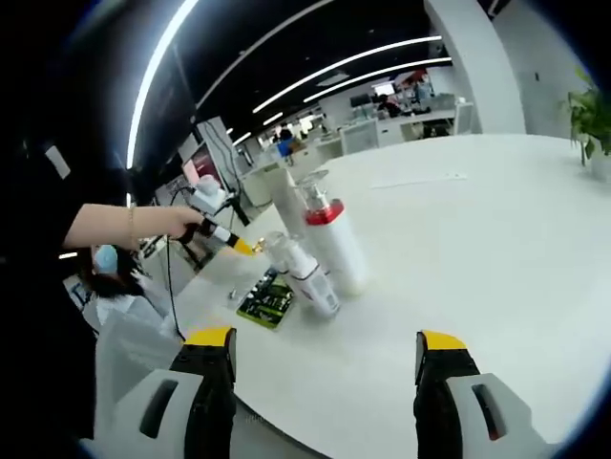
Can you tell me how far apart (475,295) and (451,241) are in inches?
4.35

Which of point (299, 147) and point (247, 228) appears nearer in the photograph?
point (247, 228)

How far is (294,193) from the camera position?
22.0 centimetres

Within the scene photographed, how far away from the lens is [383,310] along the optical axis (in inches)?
8.90

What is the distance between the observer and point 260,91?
12.229 feet

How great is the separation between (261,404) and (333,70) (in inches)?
221.26

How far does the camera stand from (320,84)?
4.198 m

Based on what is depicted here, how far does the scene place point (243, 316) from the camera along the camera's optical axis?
1.035 ft

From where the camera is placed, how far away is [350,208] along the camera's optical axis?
0.496 meters

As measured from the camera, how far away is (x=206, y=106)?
10.941ft

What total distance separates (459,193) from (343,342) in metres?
0.382

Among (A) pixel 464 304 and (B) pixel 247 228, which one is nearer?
(A) pixel 464 304

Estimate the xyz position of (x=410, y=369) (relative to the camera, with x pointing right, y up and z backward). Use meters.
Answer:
(0.090, -0.128, -0.150)

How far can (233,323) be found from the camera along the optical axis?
0.308 meters

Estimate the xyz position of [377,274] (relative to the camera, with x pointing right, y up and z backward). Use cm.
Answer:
(8.7, -5.3, -28.0)

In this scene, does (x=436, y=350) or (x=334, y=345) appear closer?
(x=436, y=350)

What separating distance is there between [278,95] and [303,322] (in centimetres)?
546.2

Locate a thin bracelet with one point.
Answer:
(132, 228)
